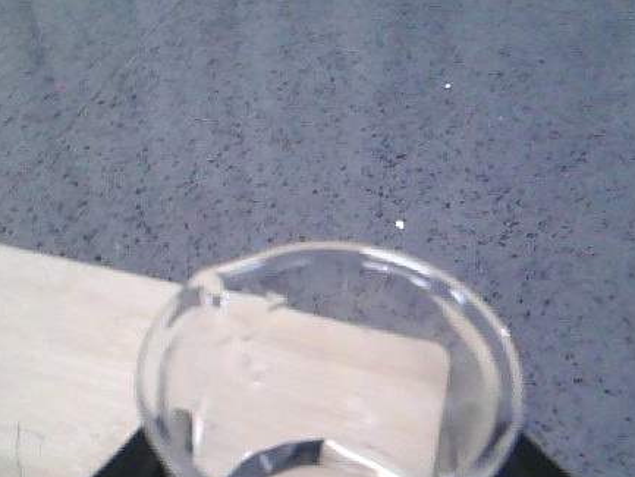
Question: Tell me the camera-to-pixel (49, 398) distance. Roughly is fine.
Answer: About 9 inches from the camera.

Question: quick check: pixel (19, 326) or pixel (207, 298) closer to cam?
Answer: The closer one is pixel (207, 298).

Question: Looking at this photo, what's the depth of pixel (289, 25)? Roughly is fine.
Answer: Roughly 17 inches from the viewpoint.

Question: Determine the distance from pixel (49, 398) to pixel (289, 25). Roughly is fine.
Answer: I get 11 inches.

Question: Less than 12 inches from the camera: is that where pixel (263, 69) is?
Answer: No.

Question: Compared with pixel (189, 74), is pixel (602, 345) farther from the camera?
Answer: No.

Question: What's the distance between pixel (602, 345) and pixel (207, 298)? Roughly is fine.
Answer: About 8 inches apart.

